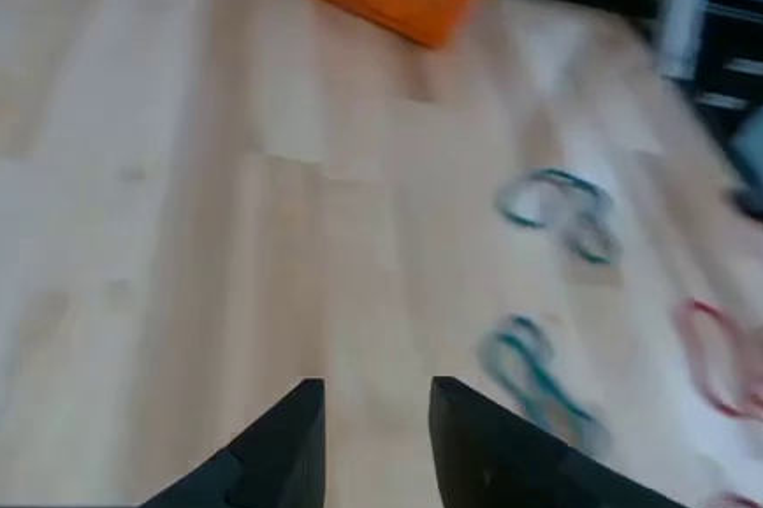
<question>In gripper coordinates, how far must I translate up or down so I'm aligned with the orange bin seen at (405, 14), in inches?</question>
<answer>4.6 in up</answer>
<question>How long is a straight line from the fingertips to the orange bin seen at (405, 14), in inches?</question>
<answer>15.9 in</answer>
